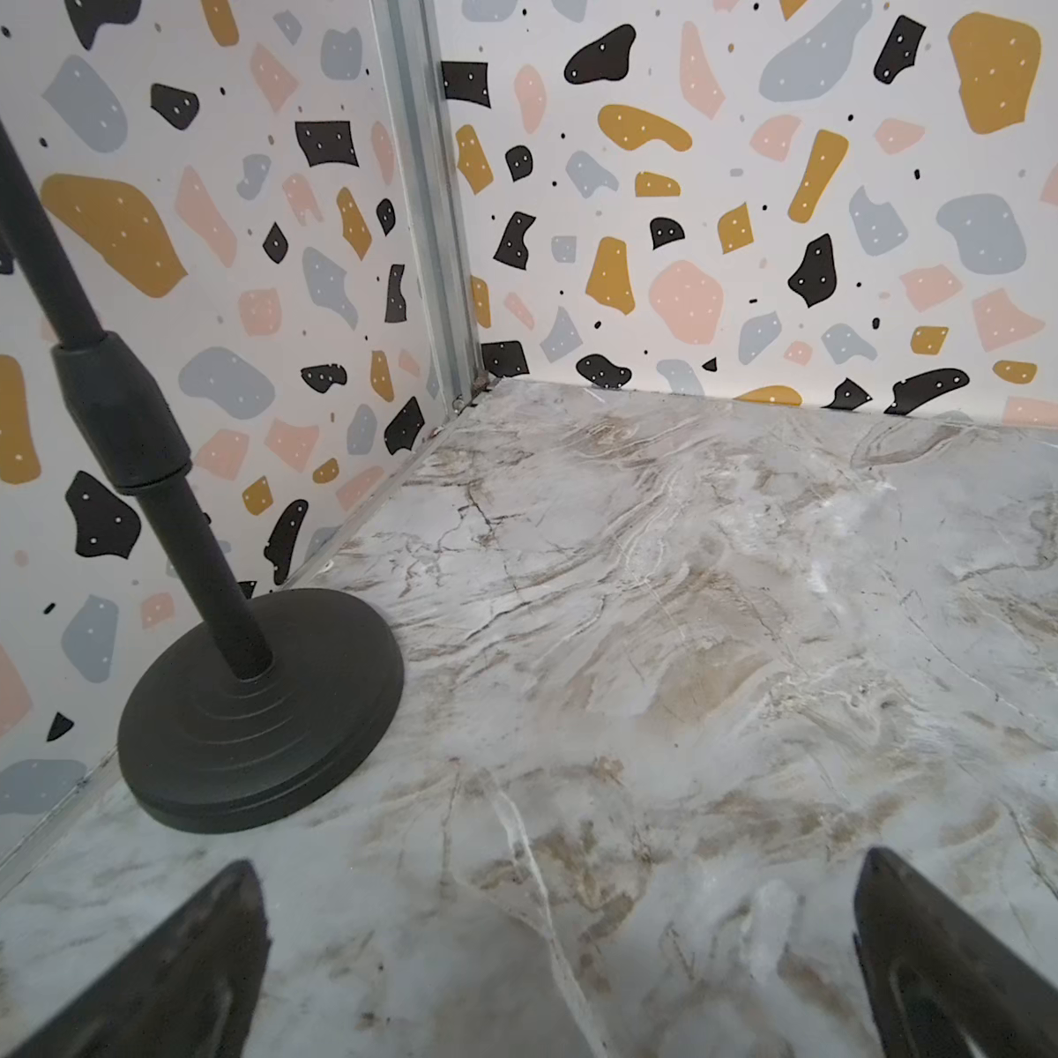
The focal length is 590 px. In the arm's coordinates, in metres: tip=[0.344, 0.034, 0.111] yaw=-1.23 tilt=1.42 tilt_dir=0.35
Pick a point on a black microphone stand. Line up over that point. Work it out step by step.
Black microphone stand: pixel (257, 704)
Where the gripper would land: below the picture
Gap right in the picture ≈ -0.132 m
Gap up in the picture ≈ 0.120 m
Picture right, in the arm's axes = (cos(yaw), sin(yaw)) = (cos(-1.23), sin(-1.23)) = (0.334, -0.942)
Picture up, in the arm's axes = (-sin(yaw), cos(yaw)) = (0.942, 0.334)
Move = gap right · picture right + gap up · picture up = -0.132 · (0.334, -0.942) + 0.120 · (0.942, 0.334) = (0.069, 0.164) m
New position = tip + move = (0.344, 0.034) + (0.069, 0.164) = (0.413, 0.198) m
Length of the move = √(0.069² + 0.164²) = 0.178 m
Lined up before the move (within 0.02 m)? 0.178 ≥ 0.02, so no
